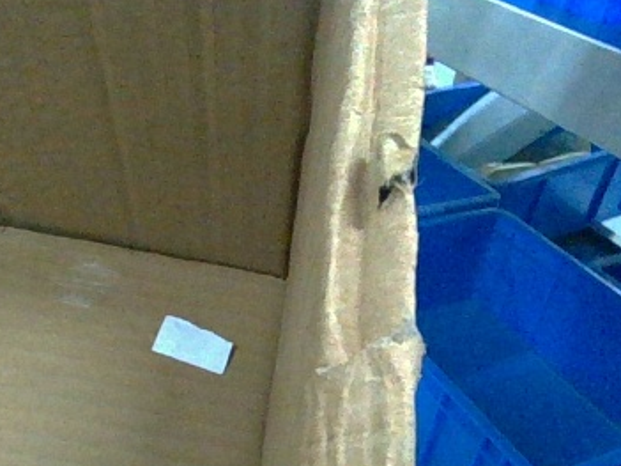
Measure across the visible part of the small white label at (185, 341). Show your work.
True size ≈ 3.2 cm
Endpoints: (158, 332), (230, 357)
Size in pixels = sqrt((230 - 158)^2 + (357 - 332)^2) = 76 px
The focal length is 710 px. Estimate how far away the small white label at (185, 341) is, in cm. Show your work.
Distance from the camera = focal length * true size / size in pixels = 710 * 3.2 / 76 = 29.9 cm
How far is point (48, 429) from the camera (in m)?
0.27
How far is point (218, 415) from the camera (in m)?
0.28
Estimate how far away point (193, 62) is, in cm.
22.6
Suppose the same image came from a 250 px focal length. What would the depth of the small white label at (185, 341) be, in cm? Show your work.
Distance from the camera = focal length * true size / size in pixels = 250 * 3.2 / 76 = 10.5 cm
